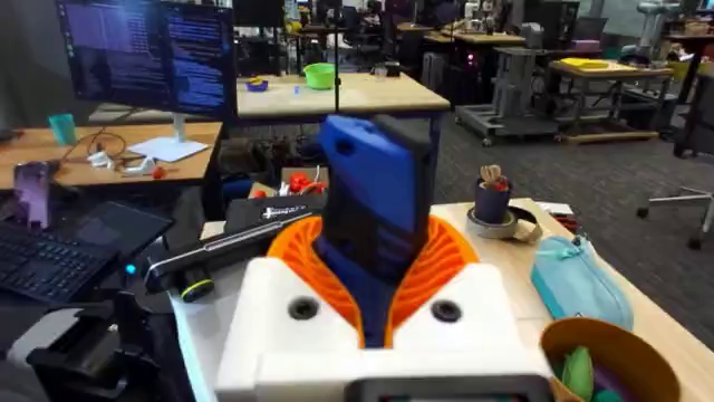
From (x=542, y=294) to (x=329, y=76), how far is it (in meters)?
1.98

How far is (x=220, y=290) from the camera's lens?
0.26m

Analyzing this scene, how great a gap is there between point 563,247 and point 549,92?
3925mm

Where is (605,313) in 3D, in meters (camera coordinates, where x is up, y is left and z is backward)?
(-0.166, -0.343, -0.574)

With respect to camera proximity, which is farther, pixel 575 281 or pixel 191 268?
pixel 575 281

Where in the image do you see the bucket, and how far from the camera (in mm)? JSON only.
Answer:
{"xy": [608, 357], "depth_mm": 513}

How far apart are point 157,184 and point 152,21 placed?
54.8 cm

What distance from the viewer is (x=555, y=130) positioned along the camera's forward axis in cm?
379.9

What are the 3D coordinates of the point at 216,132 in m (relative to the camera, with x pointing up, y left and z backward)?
(0.275, 0.632, -1.781)

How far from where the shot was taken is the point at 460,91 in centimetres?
454.5

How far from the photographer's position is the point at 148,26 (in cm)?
137.3

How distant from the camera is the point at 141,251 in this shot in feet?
2.63

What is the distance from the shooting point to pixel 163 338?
0.26 m

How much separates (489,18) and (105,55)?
13.590 ft

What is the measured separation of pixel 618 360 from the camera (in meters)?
0.51

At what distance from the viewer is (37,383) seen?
316 mm

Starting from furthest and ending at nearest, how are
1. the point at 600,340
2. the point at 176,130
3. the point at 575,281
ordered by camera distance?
the point at 176,130, the point at 575,281, the point at 600,340

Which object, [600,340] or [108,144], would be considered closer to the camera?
[600,340]
